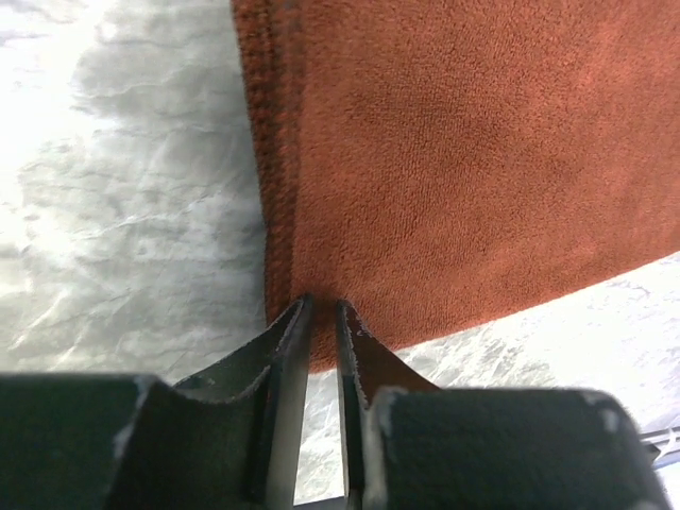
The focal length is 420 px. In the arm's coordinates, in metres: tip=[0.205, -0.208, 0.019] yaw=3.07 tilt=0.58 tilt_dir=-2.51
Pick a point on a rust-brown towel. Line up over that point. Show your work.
Rust-brown towel: pixel (469, 158)
Going straight down, the gripper lands at: (316, 299)
Error right in the image: about 0.059 m
Error up in the image: about 0.046 m
Image right, in the arm's axes = (cos(yaw), sin(yaw)) = (cos(3.07), sin(3.07)) = (-0.997, 0.072)
Image up, in the arm's axes = (-sin(yaw), cos(yaw)) = (-0.072, -0.997)
Move = error right * image right + error up * image up = 0.059 * (-0.997, 0.072) + 0.046 * (-0.072, -0.997) = (-0.062, -0.042) m
Target = tip + move = (0.205, -0.208) + (-0.062, -0.042) = (0.143, -0.250) m
Length of the move = sqrt((-0.062)^2 + (-0.042)^2) = 0.075 m
Lined up already (within 0.02 m)? 0.075 >= 0.02, so no
